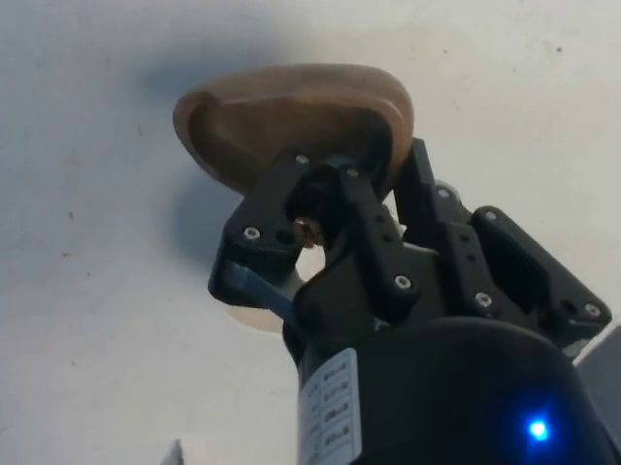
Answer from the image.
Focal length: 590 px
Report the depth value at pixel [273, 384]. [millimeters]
approx. 534 millimeters
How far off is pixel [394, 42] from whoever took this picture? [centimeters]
approx. 31.3 centimeters
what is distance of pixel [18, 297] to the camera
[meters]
approx. 0.378 meters
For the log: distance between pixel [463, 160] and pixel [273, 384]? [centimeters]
approx. 26.9 centimeters
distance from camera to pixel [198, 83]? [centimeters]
approx. 30.2 centimeters
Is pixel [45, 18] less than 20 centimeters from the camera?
no
